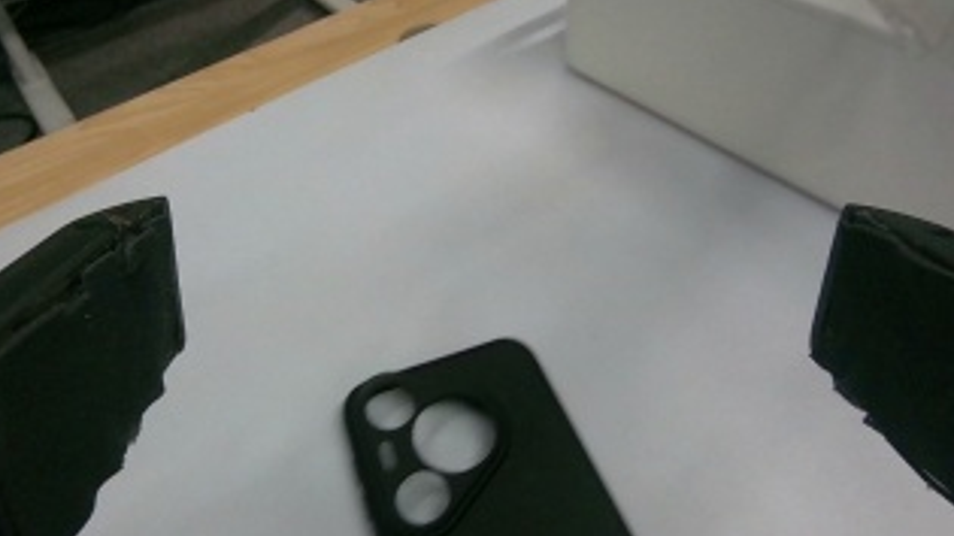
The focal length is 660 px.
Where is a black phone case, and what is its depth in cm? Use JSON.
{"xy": [531, 513], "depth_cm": 21.0}
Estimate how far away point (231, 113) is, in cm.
42.4
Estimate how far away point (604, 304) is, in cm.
28.0
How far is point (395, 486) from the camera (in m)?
0.22
